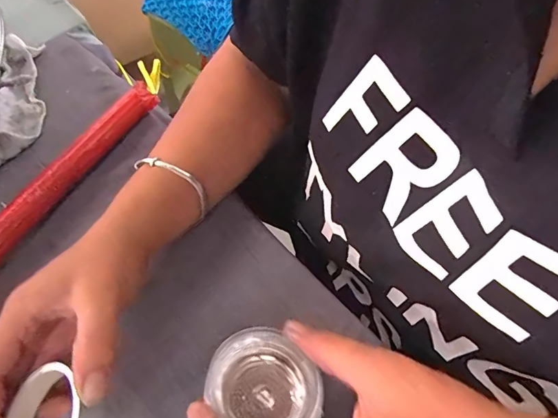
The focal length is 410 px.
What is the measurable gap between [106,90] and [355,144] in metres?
0.331

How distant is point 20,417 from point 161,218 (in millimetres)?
152

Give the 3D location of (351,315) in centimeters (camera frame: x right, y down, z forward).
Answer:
(5.7, 8.5, 33.6)

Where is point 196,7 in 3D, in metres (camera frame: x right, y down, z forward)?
(-0.167, -0.407, 0.792)

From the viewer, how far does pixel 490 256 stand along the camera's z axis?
20.4 cm

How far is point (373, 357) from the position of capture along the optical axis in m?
0.218

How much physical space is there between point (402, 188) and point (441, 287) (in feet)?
0.192

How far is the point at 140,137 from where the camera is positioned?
0.420 m

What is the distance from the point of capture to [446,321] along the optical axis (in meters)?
0.260

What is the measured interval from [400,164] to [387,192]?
1.8 centimetres

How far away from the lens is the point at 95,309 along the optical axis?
229mm

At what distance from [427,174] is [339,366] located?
0.116m

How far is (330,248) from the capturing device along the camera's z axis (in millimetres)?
349

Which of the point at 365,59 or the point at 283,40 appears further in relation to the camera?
the point at 283,40

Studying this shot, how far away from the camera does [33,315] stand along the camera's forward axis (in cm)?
23.6

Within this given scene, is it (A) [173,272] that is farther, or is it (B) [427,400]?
(A) [173,272]

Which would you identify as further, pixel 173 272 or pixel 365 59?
pixel 173 272

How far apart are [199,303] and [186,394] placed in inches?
2.71

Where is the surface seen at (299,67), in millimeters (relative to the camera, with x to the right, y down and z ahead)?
(15, -111, 316)

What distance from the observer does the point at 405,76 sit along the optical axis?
22.7 cm

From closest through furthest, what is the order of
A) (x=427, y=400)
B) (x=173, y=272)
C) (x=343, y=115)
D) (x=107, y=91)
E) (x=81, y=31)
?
(x=427, y=400) → (x=343, y=115) → (x=173, y=272) → (x=107, y=91) → (x=81, y=31)

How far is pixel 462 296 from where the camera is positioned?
0.745 ft

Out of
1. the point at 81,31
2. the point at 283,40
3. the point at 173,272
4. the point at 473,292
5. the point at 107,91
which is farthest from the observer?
the point at 81,31
